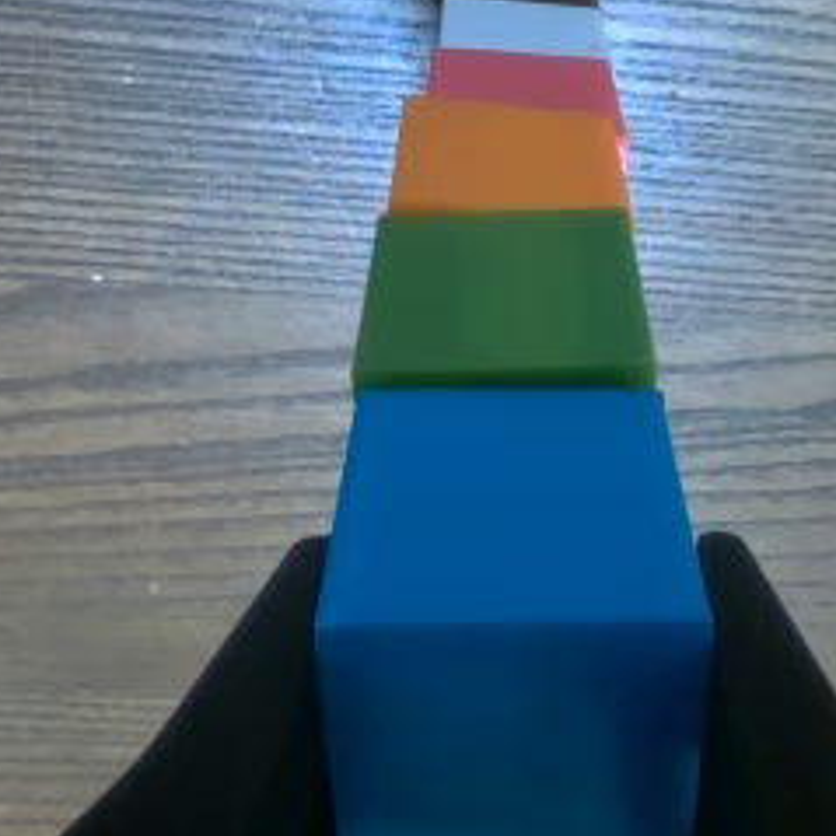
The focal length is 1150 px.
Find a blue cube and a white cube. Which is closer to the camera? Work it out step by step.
Blue cube: pixel (512, 543), depth ≈ 8.2 cm
White cube: pixel (522, 29), depth ≈ 17.8 cm
Depths: 8.2 < 17.8
Closer: blue cube
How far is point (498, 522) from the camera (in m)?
0.084
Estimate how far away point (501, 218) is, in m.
0.115
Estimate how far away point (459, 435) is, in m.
0.092
